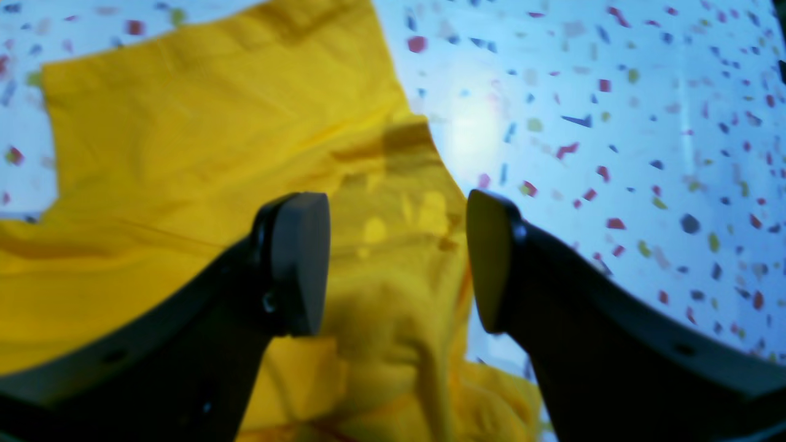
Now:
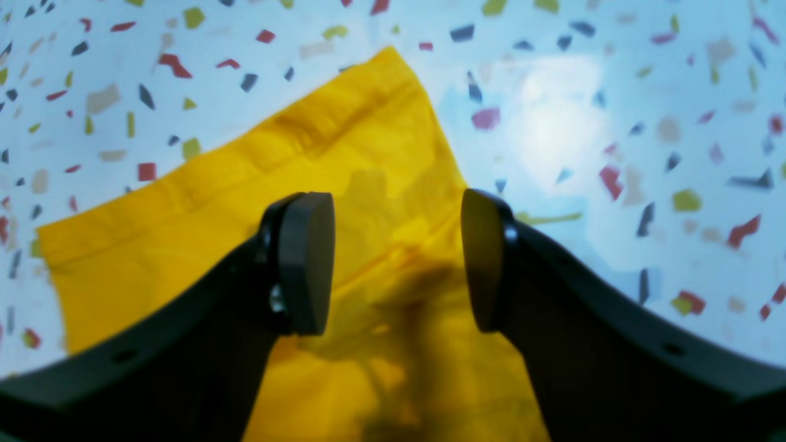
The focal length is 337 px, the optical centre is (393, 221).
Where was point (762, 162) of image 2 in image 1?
[587, 109]
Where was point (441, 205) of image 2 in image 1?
[378, 98]
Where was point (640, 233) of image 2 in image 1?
[505, 140]
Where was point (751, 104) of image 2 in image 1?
[588, 68]
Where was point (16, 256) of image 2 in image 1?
[11, 87]
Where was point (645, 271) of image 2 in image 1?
[504, 164]
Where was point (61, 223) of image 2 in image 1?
[57, 61]
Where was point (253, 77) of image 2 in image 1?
out of view
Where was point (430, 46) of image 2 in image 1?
out of view
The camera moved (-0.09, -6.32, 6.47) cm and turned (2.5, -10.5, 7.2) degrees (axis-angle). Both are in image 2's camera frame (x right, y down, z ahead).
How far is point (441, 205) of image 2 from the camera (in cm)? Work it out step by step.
Match in image 1: (378, 98)
Lens distortion: small
With the camera's turn undone = (378, 98) rotated by (-2.5, 10.5, -7.2) degrees = (425, 113)
Shift in y = 113 - 205 = -92 px
Pixels from centre = 113 - 221 = -108 px
Depth = (focal length · move down - pixels from centre · move ahead) / shift = (337 · (-6.32) - (-108) · 6.47) / (-92) = (-2129.84 - (-698.76)) / (-92) = -1431.08 / (-92) = 15.6 cm
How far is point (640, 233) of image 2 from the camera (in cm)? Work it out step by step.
Match in image 1: (505, 140)
Lens distortion: small
With the camera's turn undone = (505, 140) rotated by (-2.5, 10.5, -7.2) degrees = (566, 131)
Shift in y = 131 - 233 = -102 px
Pixels from centre = 131 - 221 = -90 px
Depth = (focal length · move down - pixels from centre · move ahead) / shift = (337 · (-6.32) - (-90) · 6.47) / (-102) = (-2129.84 - (-582.3)) / (-102) = -1547.54 / (-102) = 15.2 cm
